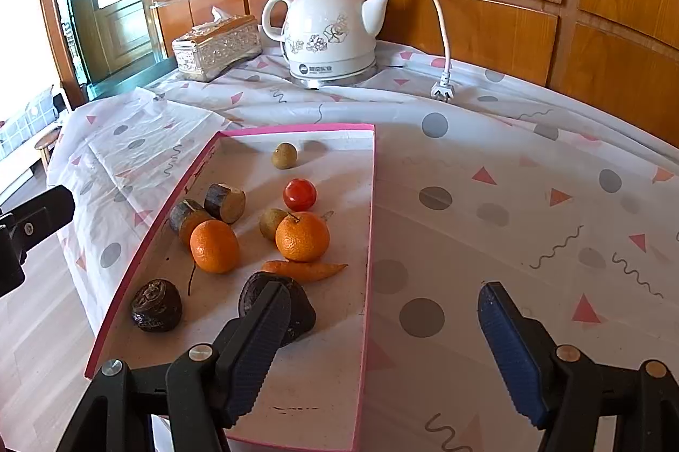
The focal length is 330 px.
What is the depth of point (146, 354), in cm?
17.6
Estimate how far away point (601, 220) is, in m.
0.288
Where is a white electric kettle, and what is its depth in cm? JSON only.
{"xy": [331, 36], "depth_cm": 45.0}
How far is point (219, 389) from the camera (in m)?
0.062
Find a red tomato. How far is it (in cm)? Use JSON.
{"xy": [299, 193], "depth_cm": 27.6}
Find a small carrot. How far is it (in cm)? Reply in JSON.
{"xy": [305, 270], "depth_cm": 22.6}
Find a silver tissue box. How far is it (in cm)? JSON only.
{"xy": [216, 46], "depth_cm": 56.3}
